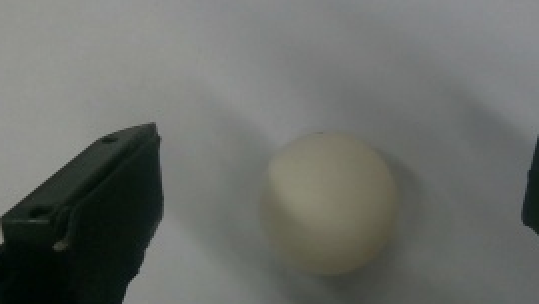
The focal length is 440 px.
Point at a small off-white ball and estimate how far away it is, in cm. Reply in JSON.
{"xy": [330, 201], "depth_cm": 11.0}
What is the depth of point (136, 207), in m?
0.080
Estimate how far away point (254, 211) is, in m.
0.145
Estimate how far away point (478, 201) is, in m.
0.144
